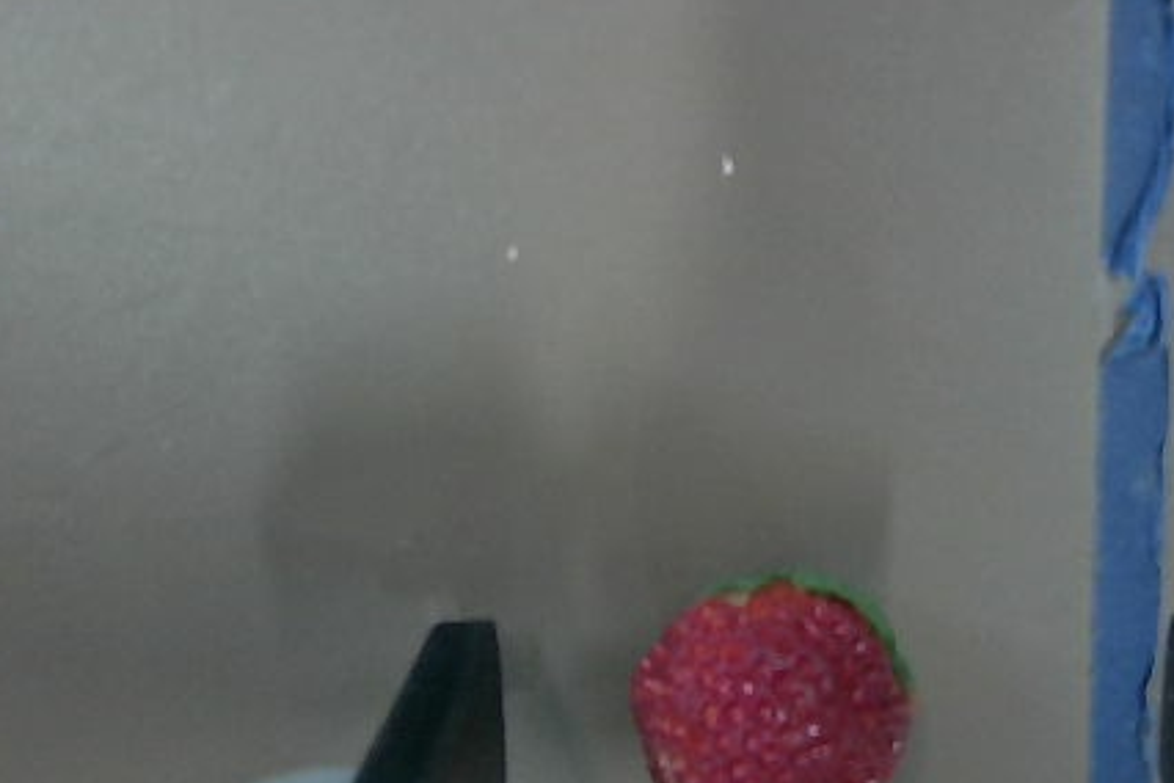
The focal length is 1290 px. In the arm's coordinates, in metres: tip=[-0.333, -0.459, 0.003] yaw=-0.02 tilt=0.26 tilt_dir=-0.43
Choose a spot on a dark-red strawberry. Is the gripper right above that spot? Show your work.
Dark-red strawberry: at (775, 696)
Going straight down, the gripper lands at: (831, 672)
Gap right in the picture: about -0.010 m
Gap up in the picture: about 0.007 m
Picture right, in the arm's axes = (cos(yaw), sin(yaw)) = (cos(-0.02), sin(-0.02)) = (1.000, -0.020)
Picture up, in the arm's axes = (-sin(yaw), cos(yaw)) = (0.020, 1.000)
Move = gap right * picture right + gap up * picture up = -0.010 * (1.000, -0.020) + 0.007 * (0.020, 1.000) = (-0.010, 0.007) m
Target = tip + move = (-0.333, -0.459) + (-0.010, 0.007) = (-0.343, -0.452) m
Length of the move = sqrt((-0.010)^2 + 0.007^2) = 0.012 m
Lined up (within 0.02 m)? 0.012 < 0.02, so yes
